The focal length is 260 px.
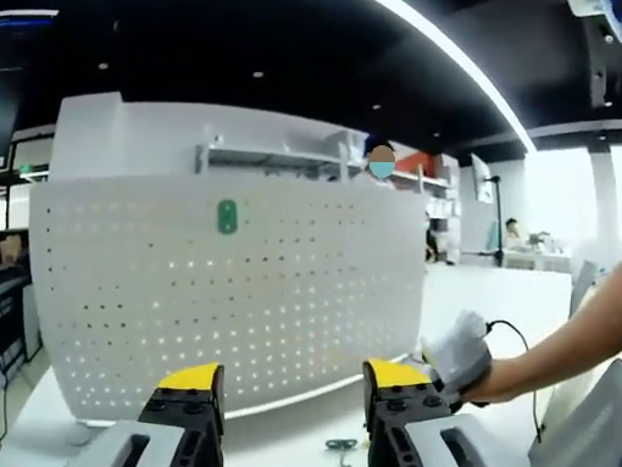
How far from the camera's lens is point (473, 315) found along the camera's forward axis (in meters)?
0.223

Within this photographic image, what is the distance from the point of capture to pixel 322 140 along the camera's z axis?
332.8 cm

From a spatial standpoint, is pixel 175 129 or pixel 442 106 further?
pixel 442 106

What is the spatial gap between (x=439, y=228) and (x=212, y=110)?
3.781m

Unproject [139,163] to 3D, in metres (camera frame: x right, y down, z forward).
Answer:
(-1.766, -0.751, 2.206)

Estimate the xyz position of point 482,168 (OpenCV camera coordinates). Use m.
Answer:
(1.465, -0.555, 1.805)

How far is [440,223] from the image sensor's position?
3.991m

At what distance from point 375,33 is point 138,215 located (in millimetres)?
2526

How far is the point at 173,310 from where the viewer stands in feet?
0.960

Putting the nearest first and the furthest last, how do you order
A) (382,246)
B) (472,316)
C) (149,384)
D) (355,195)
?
(472,316), (149,384), (355,195), (382,246)

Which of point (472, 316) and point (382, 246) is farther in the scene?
point (382, 246)

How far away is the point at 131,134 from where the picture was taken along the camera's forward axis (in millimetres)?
2136

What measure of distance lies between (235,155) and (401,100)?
221.7cm

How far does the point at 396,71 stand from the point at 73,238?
3.063 meters

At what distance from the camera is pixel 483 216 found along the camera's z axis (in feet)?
14.727

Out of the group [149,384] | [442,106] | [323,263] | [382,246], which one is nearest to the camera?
[149,384]

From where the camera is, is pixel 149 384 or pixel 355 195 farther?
pixel 355 195

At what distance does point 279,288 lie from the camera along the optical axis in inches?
14.54

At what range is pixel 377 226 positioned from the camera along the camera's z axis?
1.526ft

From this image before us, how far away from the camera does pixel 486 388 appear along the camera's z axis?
204 mm

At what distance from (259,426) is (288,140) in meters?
3.161

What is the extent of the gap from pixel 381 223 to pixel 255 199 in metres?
0.240

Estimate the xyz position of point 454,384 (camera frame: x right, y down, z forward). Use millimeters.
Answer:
(159, 159, 214)
